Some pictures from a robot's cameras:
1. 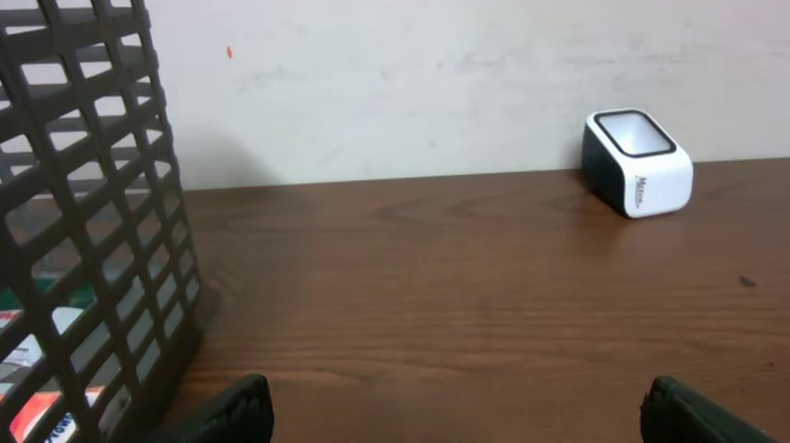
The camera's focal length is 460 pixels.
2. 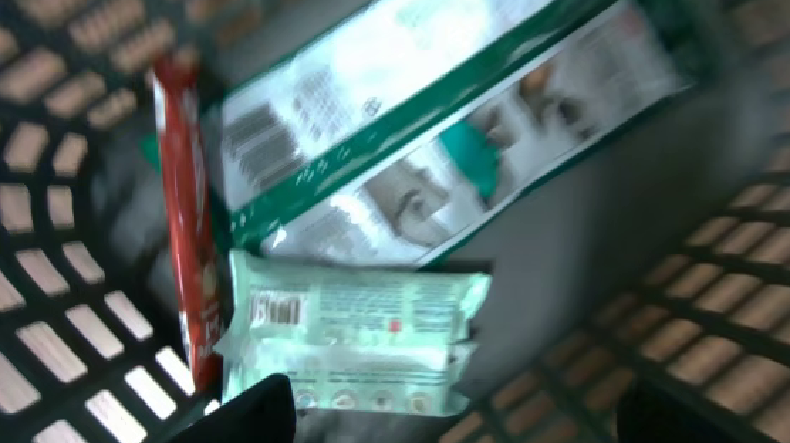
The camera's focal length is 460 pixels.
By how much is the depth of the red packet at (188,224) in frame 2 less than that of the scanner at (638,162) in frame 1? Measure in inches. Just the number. 9.7
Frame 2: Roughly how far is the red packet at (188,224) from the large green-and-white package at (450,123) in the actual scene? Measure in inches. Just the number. 5.8
